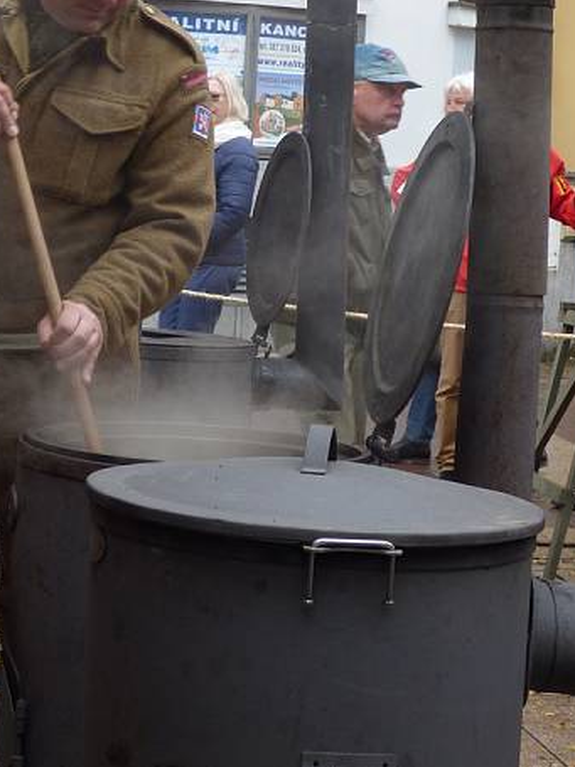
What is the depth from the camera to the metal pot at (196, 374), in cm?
487.5
